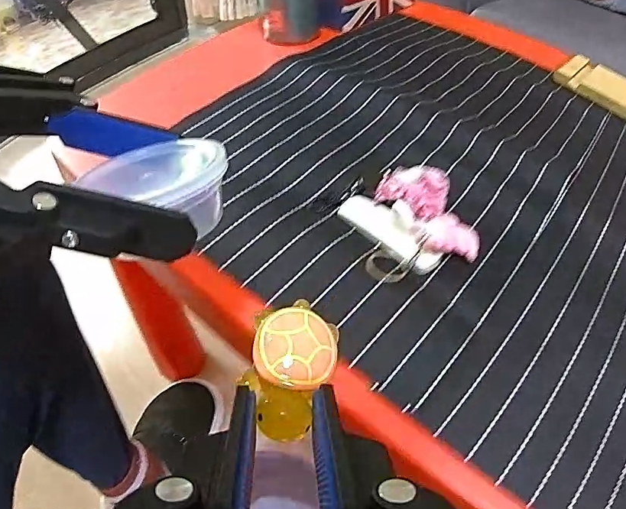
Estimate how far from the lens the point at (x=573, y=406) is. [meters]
0.219m.

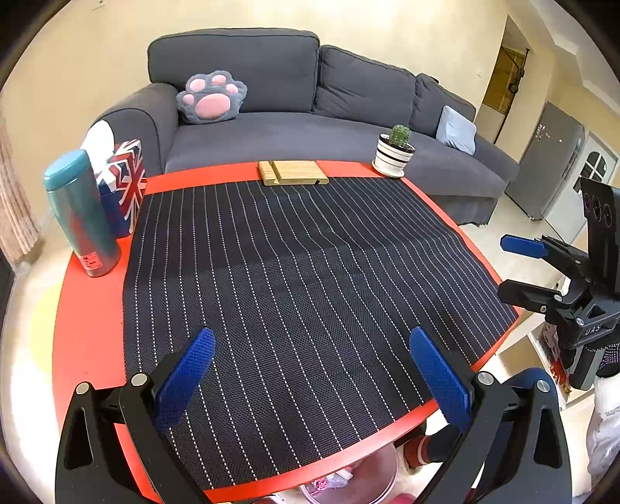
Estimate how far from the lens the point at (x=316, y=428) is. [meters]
0.176m.

